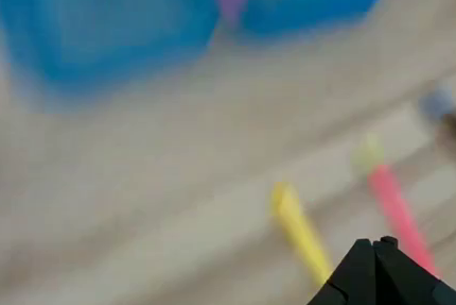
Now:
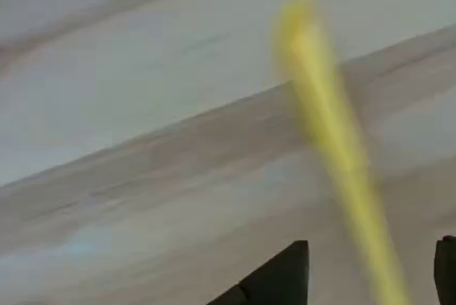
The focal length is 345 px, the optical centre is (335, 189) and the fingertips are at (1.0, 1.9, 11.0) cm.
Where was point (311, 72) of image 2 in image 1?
[290, 211]
